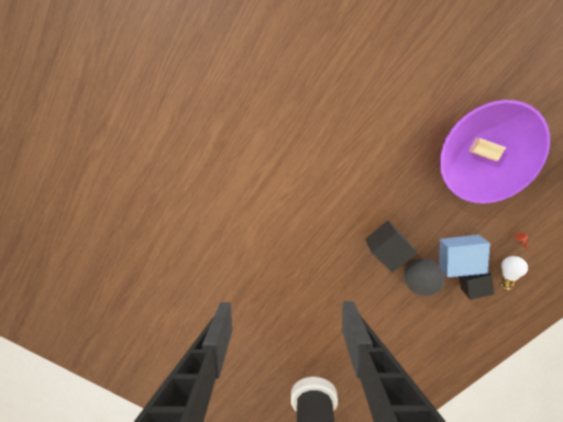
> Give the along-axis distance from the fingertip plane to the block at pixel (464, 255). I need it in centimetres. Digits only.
30.2
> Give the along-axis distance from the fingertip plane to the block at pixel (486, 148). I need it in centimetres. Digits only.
29.1
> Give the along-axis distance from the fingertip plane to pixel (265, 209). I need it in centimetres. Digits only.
33.6
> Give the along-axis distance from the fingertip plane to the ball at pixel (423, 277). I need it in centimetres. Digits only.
28.6
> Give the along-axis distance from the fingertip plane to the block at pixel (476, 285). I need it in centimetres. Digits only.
30.6
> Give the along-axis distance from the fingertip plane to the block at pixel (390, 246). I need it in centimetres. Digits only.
28.7
